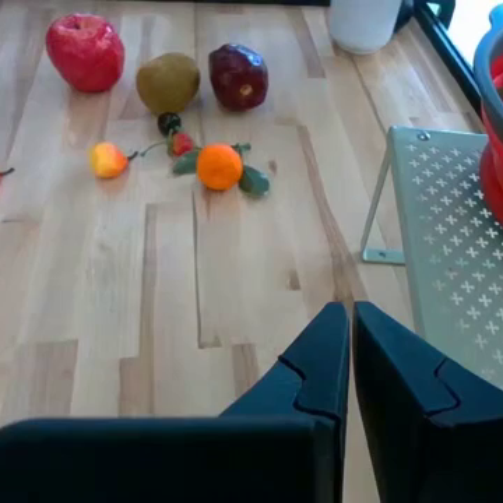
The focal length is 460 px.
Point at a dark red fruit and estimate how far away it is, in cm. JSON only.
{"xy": [239, 74], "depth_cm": 48.6}
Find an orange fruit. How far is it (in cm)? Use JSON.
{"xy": [221, 165], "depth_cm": 42.6}
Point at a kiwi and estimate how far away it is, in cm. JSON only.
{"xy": [168, 77], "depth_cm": 47.7}
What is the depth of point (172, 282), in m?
0.379
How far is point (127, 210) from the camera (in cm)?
42.0
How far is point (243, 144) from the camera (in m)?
0.490
